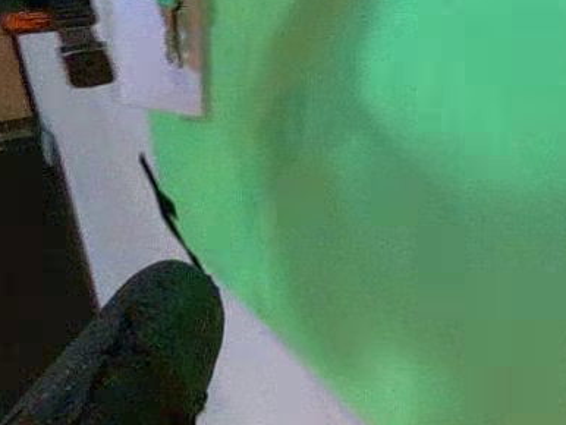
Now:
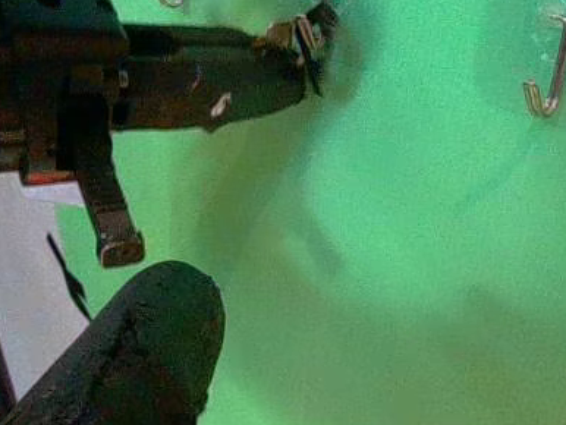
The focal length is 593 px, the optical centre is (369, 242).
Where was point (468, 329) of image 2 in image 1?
out of view
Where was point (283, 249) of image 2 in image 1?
[387, 143]
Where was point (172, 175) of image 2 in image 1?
[267, 72]
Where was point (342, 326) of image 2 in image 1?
[451, 224]
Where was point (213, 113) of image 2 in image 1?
moved
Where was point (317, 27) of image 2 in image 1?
out of view
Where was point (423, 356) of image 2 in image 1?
[547, 253]
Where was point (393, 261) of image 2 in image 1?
[518, 143]
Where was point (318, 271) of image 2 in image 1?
[427, 164]
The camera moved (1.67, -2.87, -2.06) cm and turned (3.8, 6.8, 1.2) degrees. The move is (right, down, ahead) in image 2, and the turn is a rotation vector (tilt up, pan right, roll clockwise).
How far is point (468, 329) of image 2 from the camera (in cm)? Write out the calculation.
In image 1: out of view, so can't triangulate
Depth ≈ 21.6 cm
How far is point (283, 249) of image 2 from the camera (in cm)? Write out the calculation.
In image 1: (387, 143)
Lens distortion: small
Corrected for the turn = (387, 143) rotated by (-3.8, -6.8, -1.2) degrees = (315, 183)
Shift in y = 183 - 249 = -66 px
Pixels from centre = 183 - 242 = -59 px
Depth = (focal length * move down - pixels from centre * move ahead) / shift = (593 * (-2.87) - (-59) * (-2.06)) / (-66) = (-1701.91 - 121.54) / (-66) = -1823.45 / (-66) = 27.6 cm
